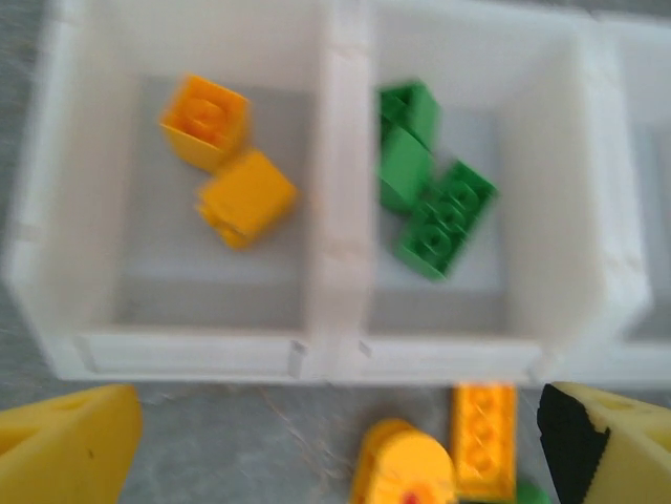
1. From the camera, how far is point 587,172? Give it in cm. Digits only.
18.5
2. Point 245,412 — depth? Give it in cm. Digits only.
21.8
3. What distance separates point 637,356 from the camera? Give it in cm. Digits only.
20.6
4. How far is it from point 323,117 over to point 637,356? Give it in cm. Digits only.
19.5
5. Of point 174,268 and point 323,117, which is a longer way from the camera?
point 174,268
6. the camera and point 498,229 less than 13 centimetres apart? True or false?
false
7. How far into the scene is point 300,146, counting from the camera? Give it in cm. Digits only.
24.7
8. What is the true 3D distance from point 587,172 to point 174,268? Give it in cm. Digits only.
21.0
